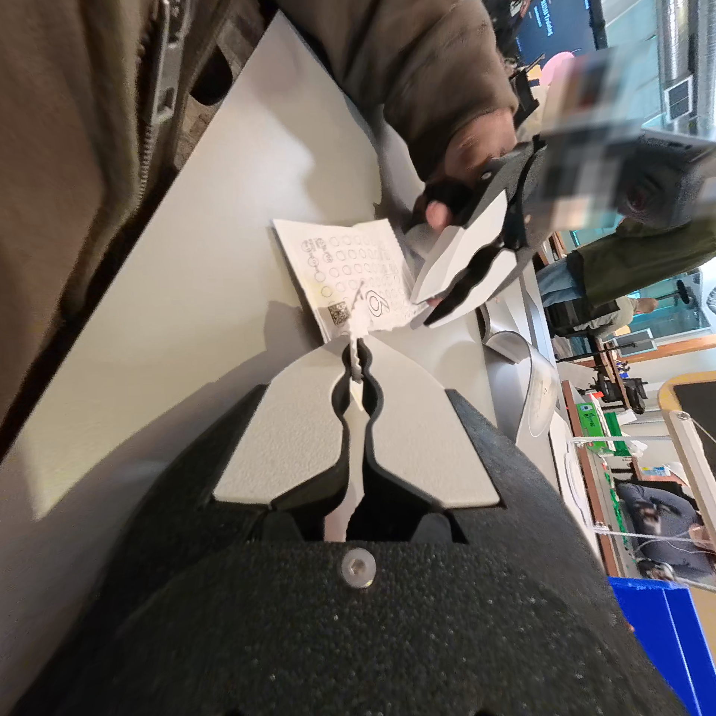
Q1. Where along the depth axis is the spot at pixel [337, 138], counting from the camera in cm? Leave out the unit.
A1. 23.7

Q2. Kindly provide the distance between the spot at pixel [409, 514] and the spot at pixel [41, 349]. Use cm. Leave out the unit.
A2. 11.2

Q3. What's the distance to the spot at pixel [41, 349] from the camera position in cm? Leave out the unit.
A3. 8.7

